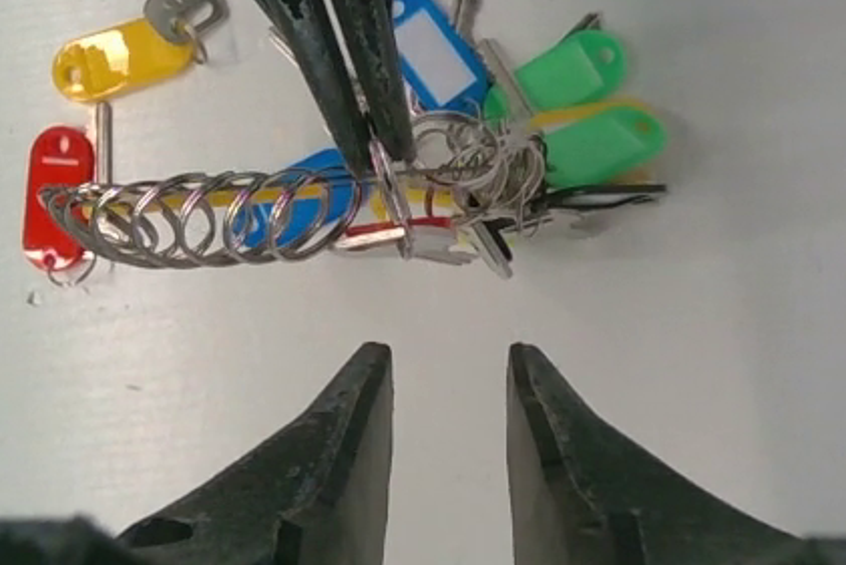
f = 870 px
Moving the yellow-tagged key at (115, 61) over to the blue tag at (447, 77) requires a horizontal shift in the frame to the right.
The horizontal direction the blue tag must move in the image to reach the red-tagged key at (63, 153) is left.
In this shot, the vertical image direction of the red-tagged key at (63, 153) with respect to the yellow-tagged key at (115, 61) is down.
